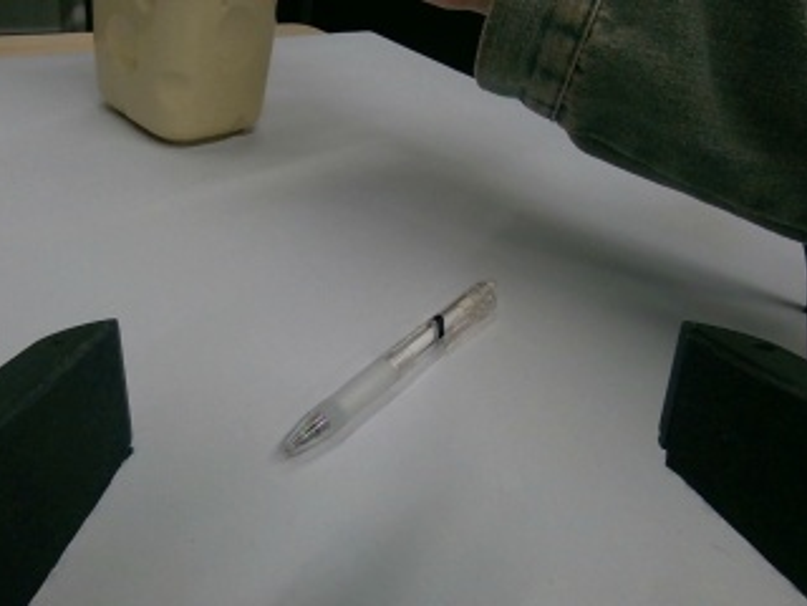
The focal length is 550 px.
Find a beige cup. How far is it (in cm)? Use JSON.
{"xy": [182, 49], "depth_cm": 28.5}
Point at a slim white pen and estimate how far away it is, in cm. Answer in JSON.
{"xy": [440, 332], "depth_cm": 23.3}
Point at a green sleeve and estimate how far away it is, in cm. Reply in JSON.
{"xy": [714, 94], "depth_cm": 24.6}
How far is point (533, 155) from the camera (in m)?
0.456
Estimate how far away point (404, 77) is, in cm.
53.3
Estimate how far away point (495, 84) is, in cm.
28.9
